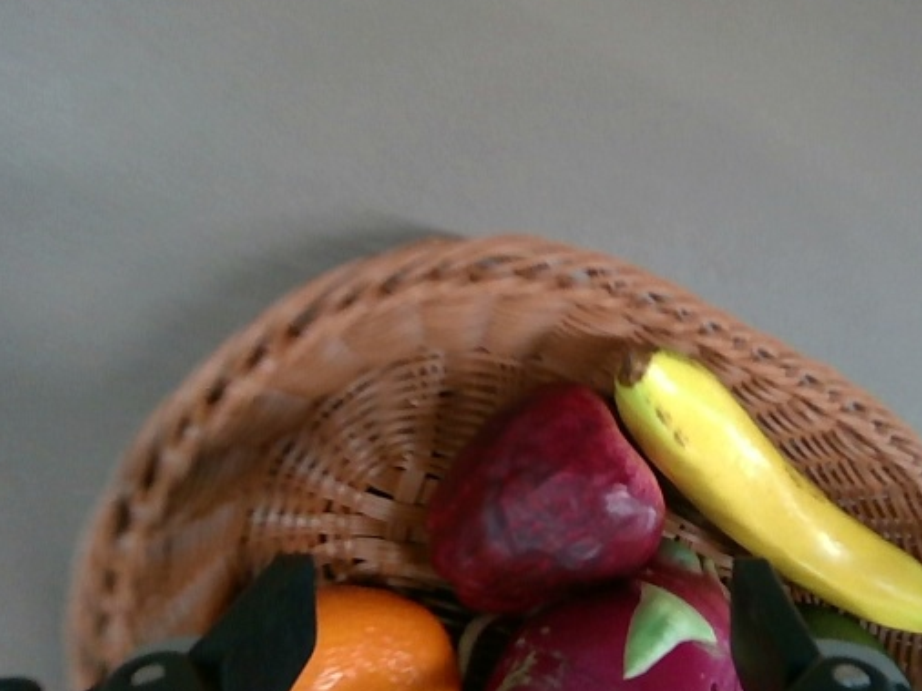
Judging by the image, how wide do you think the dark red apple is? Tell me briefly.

It's about 7.5cm across.

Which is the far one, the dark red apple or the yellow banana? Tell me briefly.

The yellow banana is further.

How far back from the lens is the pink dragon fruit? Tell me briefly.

Roughly 20.7cm from the viewpoint.

